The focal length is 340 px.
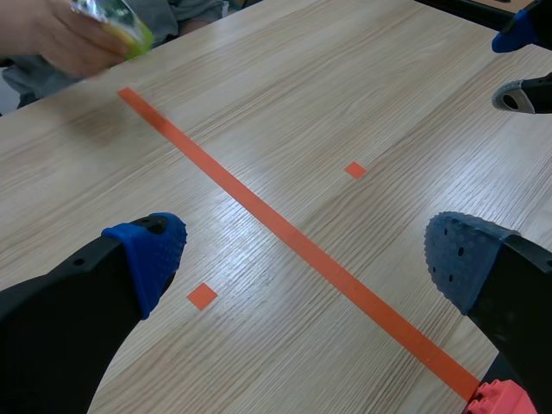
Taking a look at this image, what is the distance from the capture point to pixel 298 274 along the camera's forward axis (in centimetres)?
31.9

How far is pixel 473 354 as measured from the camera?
275 millimetres

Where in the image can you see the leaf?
(117, 18)

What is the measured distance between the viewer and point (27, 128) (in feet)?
1.45

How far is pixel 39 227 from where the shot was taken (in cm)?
35.5

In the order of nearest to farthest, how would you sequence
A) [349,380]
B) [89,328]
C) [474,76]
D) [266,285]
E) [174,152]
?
[89,328] → [349,380] → [266,285] → [174,152] → [474,76]

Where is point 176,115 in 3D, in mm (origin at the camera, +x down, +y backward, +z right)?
(-131, -448, -136)

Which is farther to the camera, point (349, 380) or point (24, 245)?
point (24, 245)

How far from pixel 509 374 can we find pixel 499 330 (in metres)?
0.23

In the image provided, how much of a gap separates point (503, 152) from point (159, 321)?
418 millimetres

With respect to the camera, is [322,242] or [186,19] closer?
[322,242]

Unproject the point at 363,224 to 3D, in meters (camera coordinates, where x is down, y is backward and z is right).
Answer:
(0.011, -0.347, 0.086)

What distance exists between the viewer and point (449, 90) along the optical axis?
462mm

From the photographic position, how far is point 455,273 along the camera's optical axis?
100 millimetres

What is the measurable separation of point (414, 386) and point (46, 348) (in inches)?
10.72

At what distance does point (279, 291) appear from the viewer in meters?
0.31

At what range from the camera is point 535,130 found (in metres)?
0.41

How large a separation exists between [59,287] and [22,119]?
50.5 centimetres
